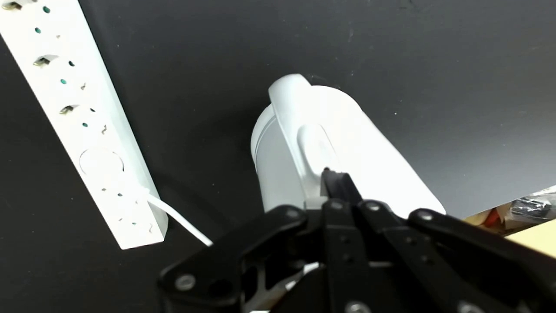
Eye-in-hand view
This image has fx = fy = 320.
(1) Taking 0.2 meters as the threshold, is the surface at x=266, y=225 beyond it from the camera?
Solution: nope
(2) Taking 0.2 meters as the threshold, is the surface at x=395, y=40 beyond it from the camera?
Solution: yep
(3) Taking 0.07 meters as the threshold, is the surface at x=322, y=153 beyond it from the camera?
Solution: yep
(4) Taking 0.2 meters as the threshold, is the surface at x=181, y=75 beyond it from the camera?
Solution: yep
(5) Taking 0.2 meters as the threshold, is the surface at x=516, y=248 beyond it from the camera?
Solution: nope
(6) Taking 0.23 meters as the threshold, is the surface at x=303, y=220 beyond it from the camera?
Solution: nope
